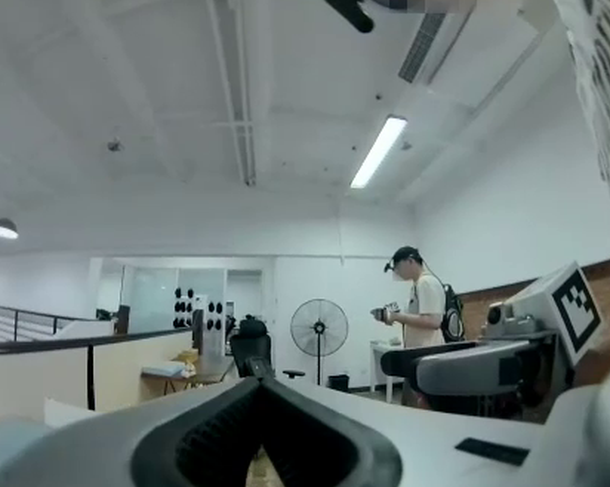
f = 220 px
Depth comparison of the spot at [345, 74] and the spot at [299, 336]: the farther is the spot at [299, 336].
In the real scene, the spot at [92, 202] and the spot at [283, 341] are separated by 4.41 metres, point to point.
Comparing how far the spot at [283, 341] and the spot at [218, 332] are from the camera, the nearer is the spot at [283, 341].
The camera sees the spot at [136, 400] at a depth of 1.05 metres.
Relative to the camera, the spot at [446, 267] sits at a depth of 3.28 metres.
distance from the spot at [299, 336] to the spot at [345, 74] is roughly 3.26 metres
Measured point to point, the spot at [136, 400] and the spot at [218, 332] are 3.81 metres apart.
